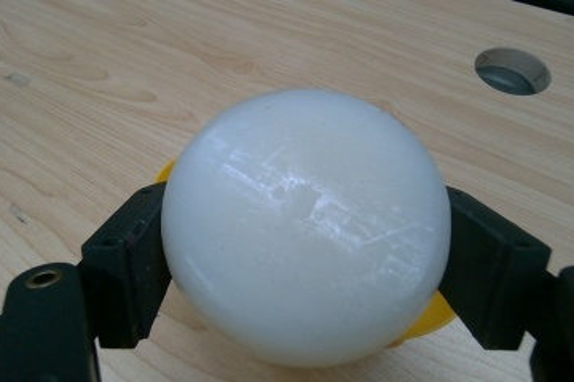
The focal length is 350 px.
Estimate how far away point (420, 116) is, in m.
0.23
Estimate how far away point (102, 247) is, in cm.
6.6
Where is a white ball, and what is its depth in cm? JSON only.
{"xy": [306, 212], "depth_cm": 7.0}
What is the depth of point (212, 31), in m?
0.29
